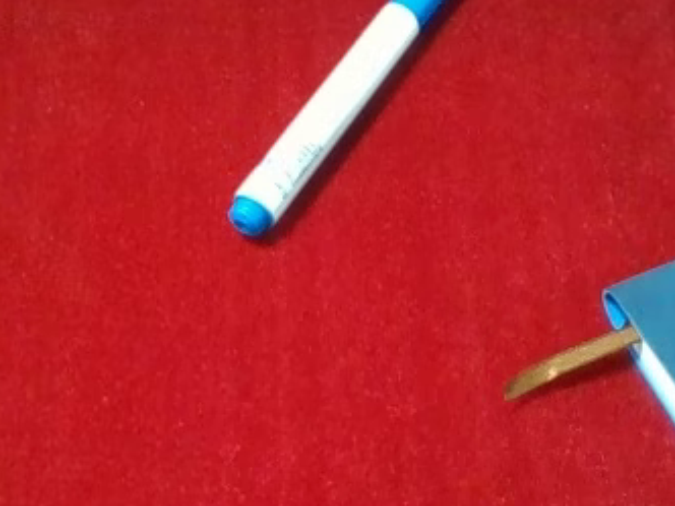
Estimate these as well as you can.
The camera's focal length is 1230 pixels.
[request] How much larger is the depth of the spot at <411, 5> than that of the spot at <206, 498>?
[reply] About 0.104 m
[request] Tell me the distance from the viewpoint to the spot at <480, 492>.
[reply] About 0.359 m
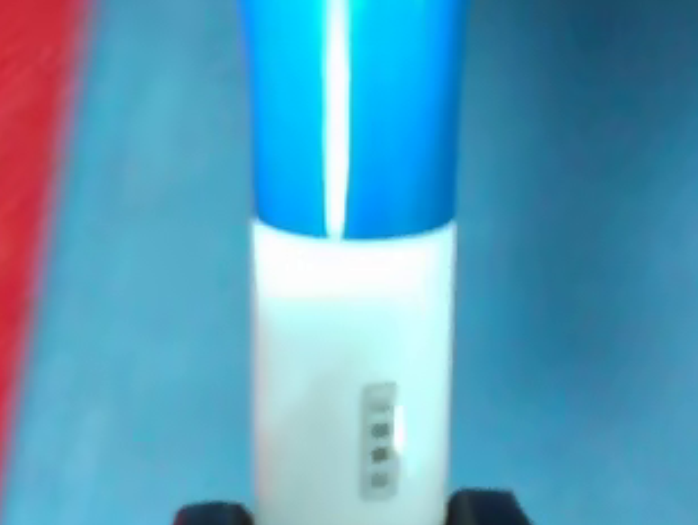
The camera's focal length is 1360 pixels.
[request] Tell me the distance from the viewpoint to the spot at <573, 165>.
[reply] About 0.214 m
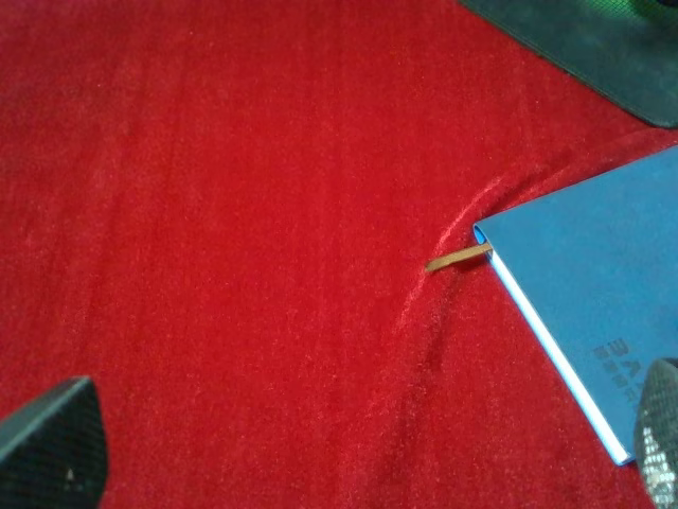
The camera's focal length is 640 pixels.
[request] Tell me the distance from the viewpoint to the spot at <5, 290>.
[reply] About 0.380 m
